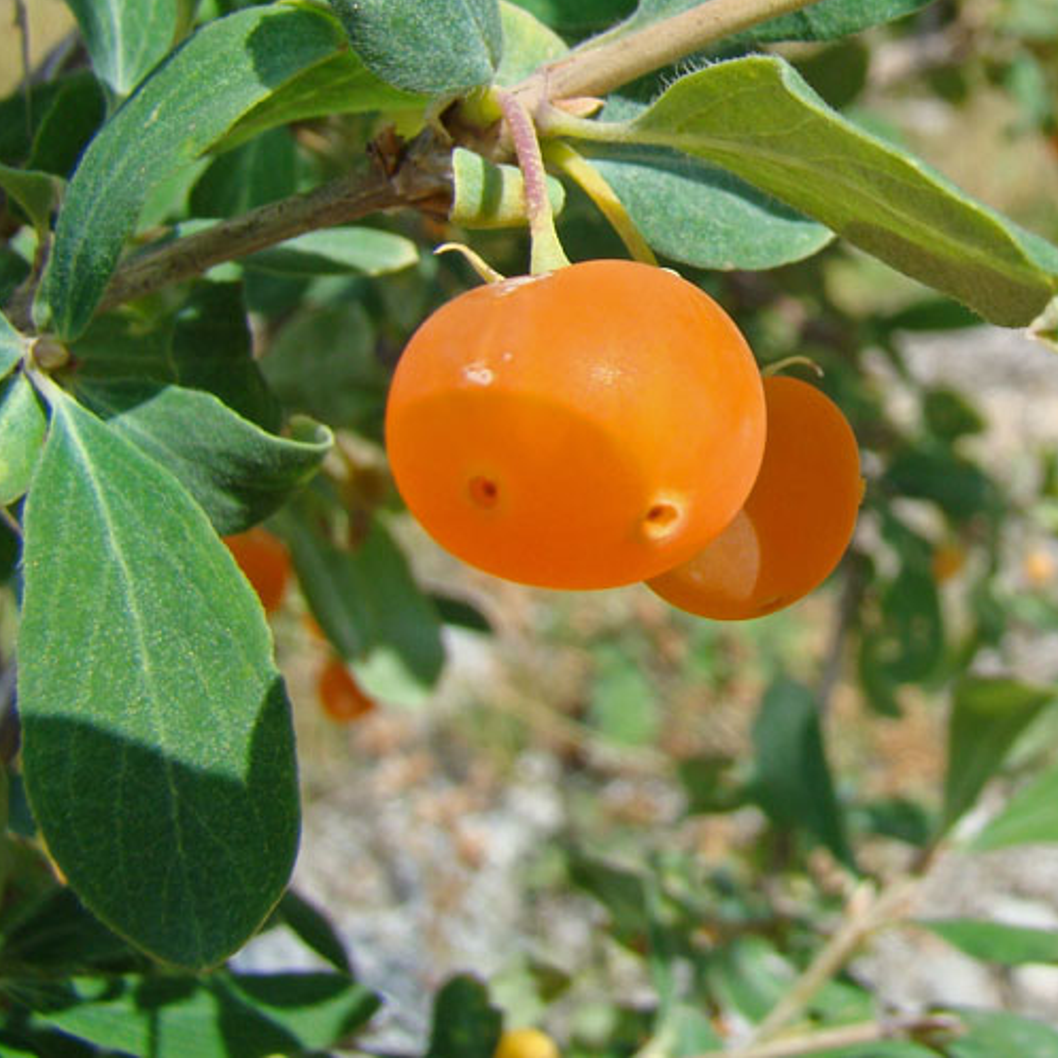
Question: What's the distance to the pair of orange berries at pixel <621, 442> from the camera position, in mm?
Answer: around 55 mm

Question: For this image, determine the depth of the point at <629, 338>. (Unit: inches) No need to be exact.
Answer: around 2 in

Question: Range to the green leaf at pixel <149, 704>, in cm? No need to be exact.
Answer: around 6 cm

